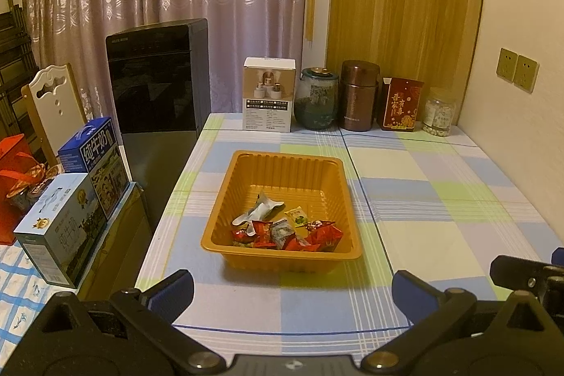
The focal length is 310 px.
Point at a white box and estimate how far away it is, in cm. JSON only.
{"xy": [268, 94], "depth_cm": 76.2}
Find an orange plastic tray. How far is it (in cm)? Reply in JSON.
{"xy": [285, 169], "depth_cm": 60.3}
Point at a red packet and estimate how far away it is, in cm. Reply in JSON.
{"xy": [399, 110], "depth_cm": 84.2}
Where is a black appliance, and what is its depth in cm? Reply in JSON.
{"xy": [157, 79], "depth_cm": 89.7}
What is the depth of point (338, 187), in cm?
54.0
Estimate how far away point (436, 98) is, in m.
0.84
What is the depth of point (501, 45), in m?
0.67
